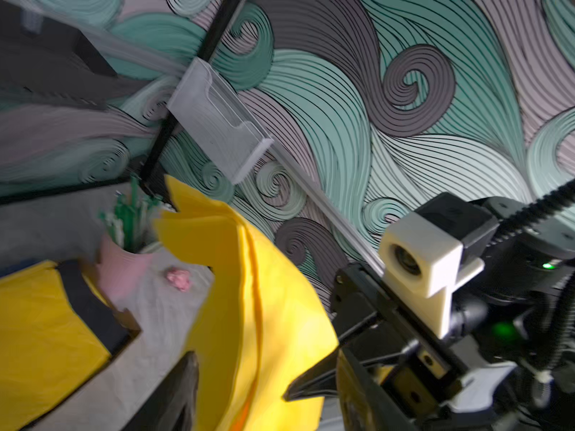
> Estimate, in the real 3D scene, the distance from the spot at 422,116 to the spot at 59,166.
(1) 0.424m
(2) 0.886m
(2)
> Estimate, in the real 3D scene, the distance from the spot at 143,320 to the spot at 173,388.
(1) 0.588m
(2) 0.367m
(1)
> Estimate, in the real 3D scene, the distance from the spot at 460,314 to the spot at 439,335.
(1) 0.030m
(2) 0.056m
(2)
> Depth estimate for the spot at 143,320, please.
(1) 1.125m
(2) 0.536m
(2)
> what's the gap in depth from the spot at 460,314 to the spot at 422,116
(1) 0.712m
(2) 0.359m
(2)
> What's the distance to the spot at 59,166 from the camera position?
(1) 1.218m
(2) 0.578m
(2)
> Find the distance between the spot at 364,318 and the camera.
(1) 0.177m
(2) 0.251m
(1)
